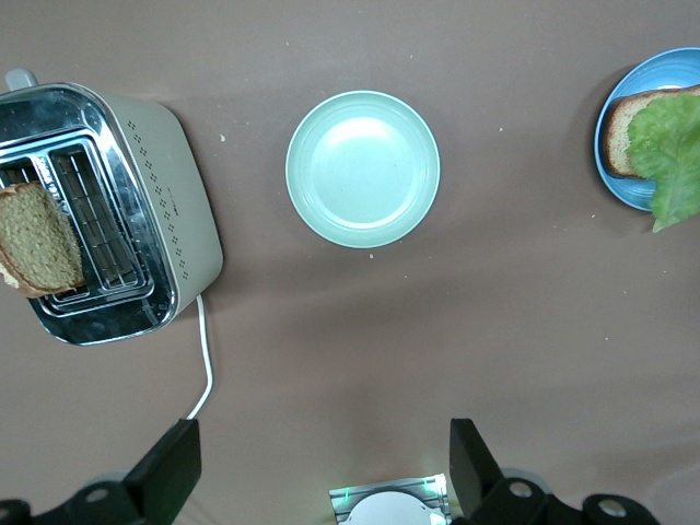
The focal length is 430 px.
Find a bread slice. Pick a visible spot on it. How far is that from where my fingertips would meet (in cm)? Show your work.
Where the fingertips would meet: pixel (327, 427), depth ≈ 16.4 cm
Bread slice: pixel (39, 252), depth ≈ 39.5 cm
Forward = object depth - fingertip depth = 39.5 - 16.4 = 23.1 cm
Right of the fingertips ≈ -28.5 cm
Down from the fingertips ≈ -7.6 cm
Total distance = √(forward² + right² + down²) = √(23.1² + (-28.5)² + (-7.6)²) = 37.5 cm
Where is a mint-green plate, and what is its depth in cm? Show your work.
Pixel: (363, 159)
Edge pixels: (363, 91), (363, 247)
Apparent span = 247 - 91 = 156 px
Physical span ≈ 20.0 cm
Depth = focal length · physical span / apparent span = 430 · 20.0 / 156 = 55.1 cm
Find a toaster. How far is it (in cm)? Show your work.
Pixel: (111, 155)
Edge pixels: (77, 86), (140, 334)
Apparent span = √((140 - 77)² + (334 - 86)²) = 256 px
Physical span ≈ 24.1 cm
Depth = focal length · physical span / apparent span = 430 · 24.1 / 256 = 40.5 cm
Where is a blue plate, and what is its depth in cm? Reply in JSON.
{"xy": [674, 68], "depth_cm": 53.1}
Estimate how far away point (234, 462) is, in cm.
69.8
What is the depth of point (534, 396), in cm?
66.4
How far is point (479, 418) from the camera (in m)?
0.675
